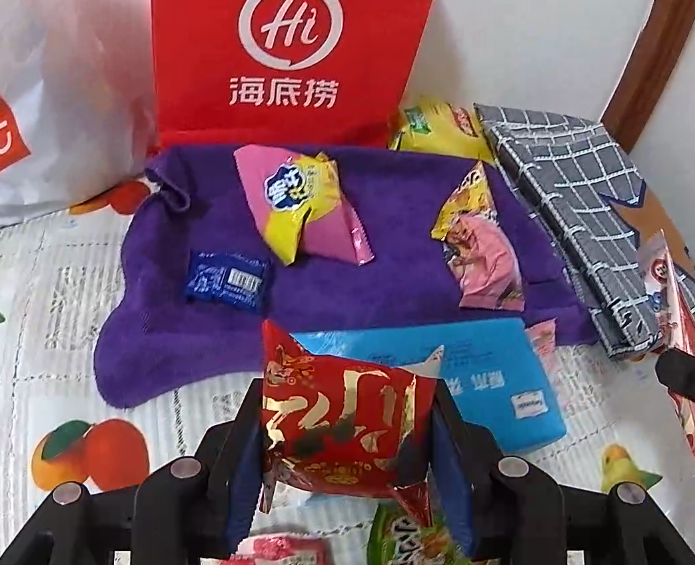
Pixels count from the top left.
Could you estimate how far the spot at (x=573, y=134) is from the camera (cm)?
~47.4 centimeters
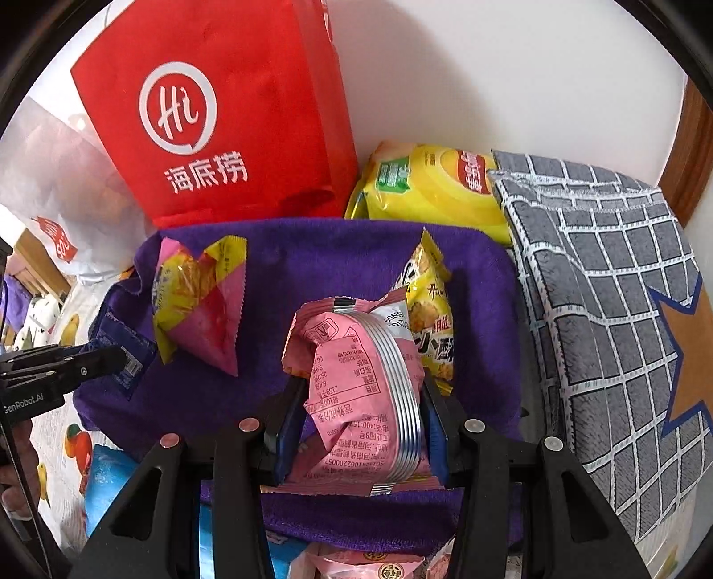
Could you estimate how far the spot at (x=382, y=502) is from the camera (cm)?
~12.1 centimeters
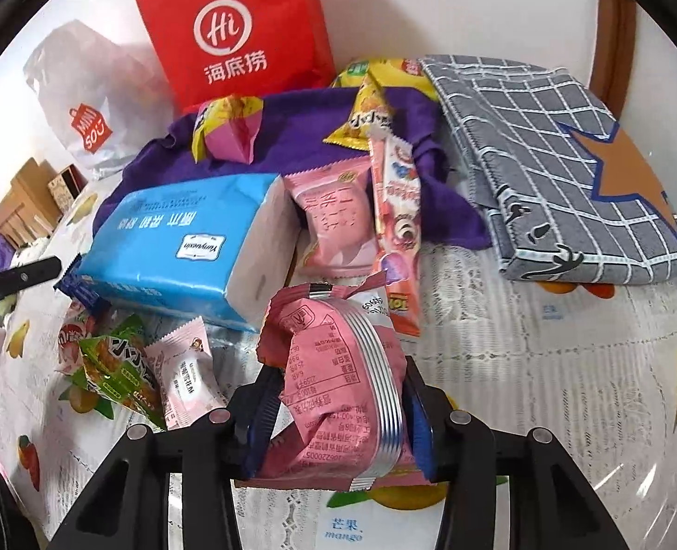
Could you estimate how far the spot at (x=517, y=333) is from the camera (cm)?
~14.1 centimeters
